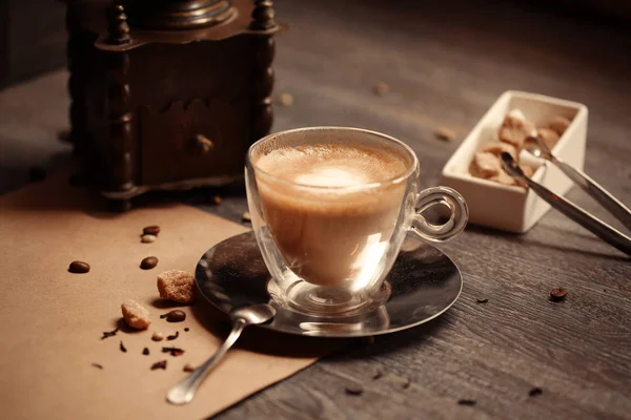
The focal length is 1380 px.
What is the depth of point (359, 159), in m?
0.753
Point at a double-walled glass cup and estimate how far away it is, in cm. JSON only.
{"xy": [340, 224], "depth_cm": 70.8}
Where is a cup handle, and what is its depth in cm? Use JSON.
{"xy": [453, 217], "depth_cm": 73.9}
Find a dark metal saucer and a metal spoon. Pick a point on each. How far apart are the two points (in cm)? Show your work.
Dark metal saucer: at (401, 312), depth ≈ 72.1 cm
Metal spoon: at (203, 371), depth ≈ 68.0 cm
Offset in the image plane ≈ 10.3 cm
Depth offset = 72.1 - 68.0 = 4.1 cm
Straight-line distance = √(offset in the image plane² + depth offset²) = √(10.3² + 4.1²) = 11.1 cm
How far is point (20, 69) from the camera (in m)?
1.066
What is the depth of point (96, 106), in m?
0.871
